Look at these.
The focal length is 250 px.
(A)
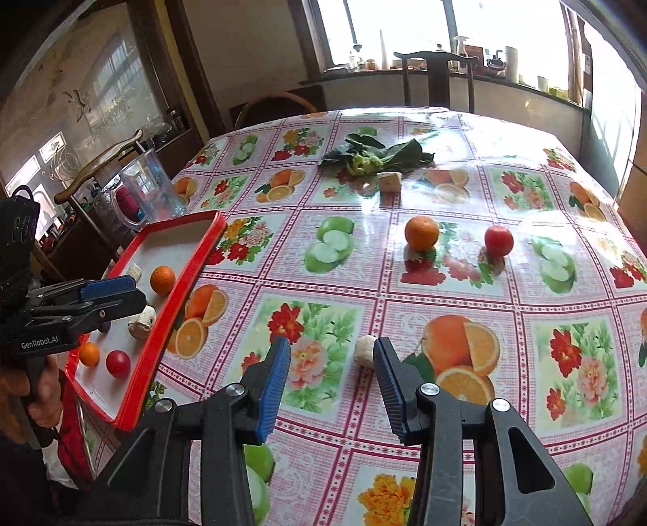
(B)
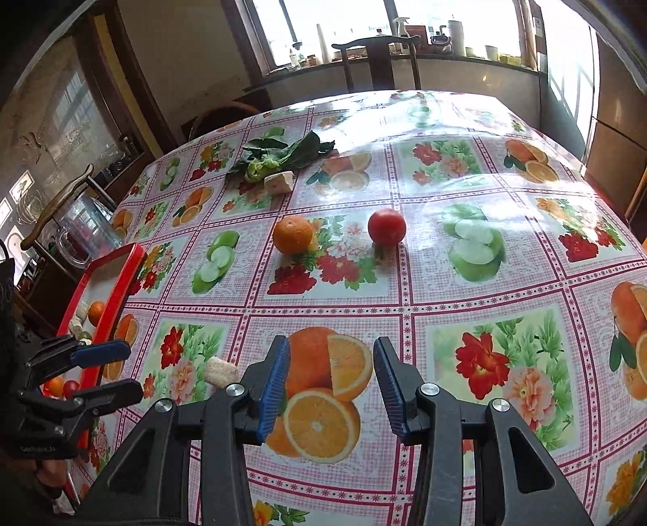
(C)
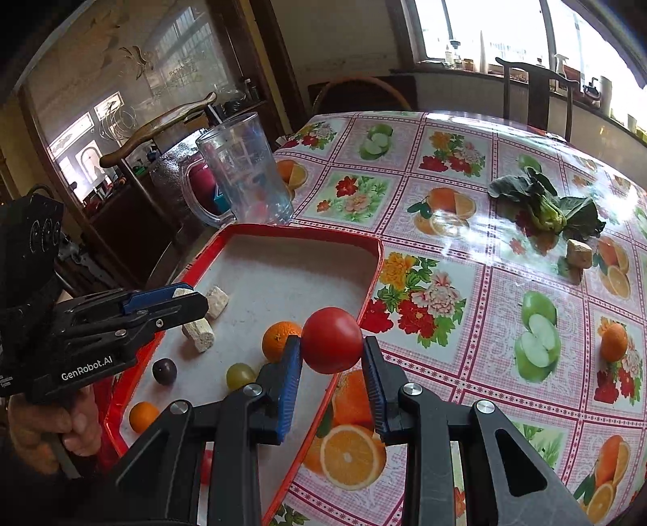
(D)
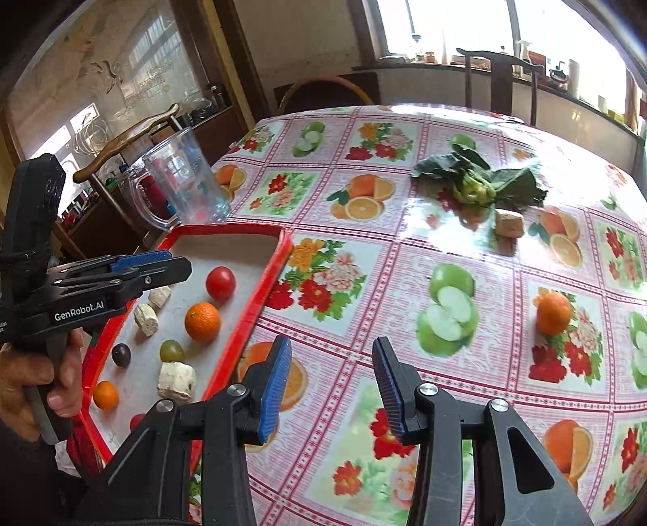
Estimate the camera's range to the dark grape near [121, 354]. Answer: Close to 200 mm.
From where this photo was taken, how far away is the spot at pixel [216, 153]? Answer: Roughly 1219 mm.
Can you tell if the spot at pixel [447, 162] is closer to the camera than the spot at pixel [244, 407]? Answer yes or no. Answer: No.
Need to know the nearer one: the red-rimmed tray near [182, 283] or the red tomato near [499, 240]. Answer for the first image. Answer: The red tomato is nearer.
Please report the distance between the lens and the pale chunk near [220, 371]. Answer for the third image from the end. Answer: 145 mm, roughly.
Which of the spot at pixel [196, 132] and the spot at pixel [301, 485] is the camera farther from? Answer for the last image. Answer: It's the spot at pixel [196, 132].
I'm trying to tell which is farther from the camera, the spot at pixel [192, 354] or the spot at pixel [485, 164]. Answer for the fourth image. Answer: The spot at pixel [485, 164] lies farther out.
